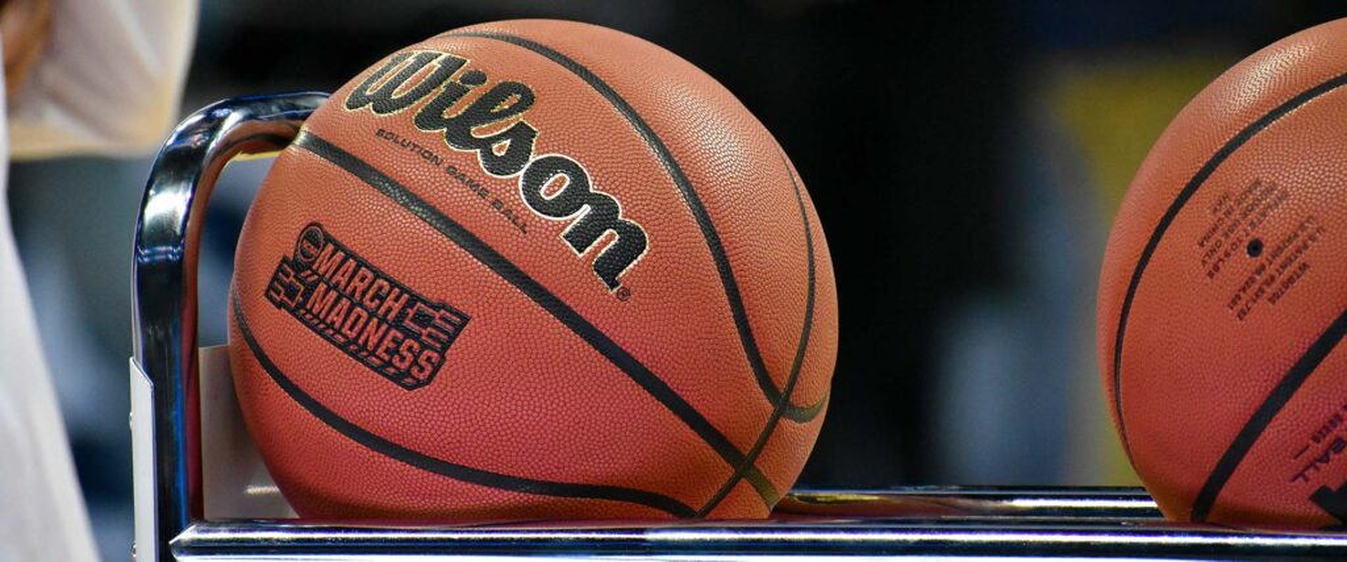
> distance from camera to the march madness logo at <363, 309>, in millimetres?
862
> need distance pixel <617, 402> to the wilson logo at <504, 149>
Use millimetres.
112
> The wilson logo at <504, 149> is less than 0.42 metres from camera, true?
No
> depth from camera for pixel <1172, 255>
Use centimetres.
83.8
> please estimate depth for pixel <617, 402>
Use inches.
33.3
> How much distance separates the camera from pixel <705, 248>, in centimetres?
86.3
